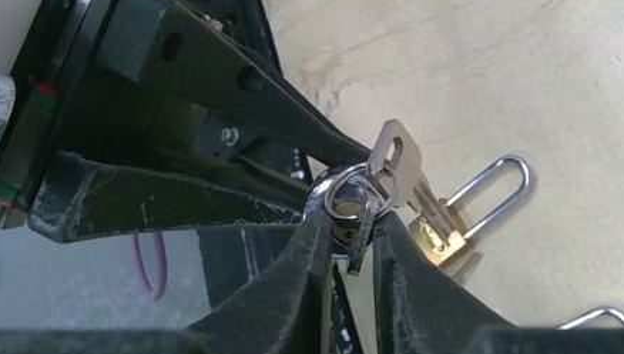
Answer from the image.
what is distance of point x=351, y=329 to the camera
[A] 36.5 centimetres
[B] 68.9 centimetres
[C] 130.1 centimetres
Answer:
A
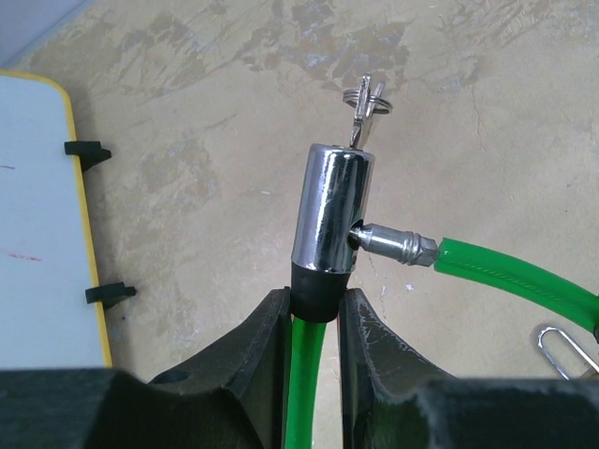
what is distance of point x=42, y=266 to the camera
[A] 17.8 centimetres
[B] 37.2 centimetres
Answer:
B
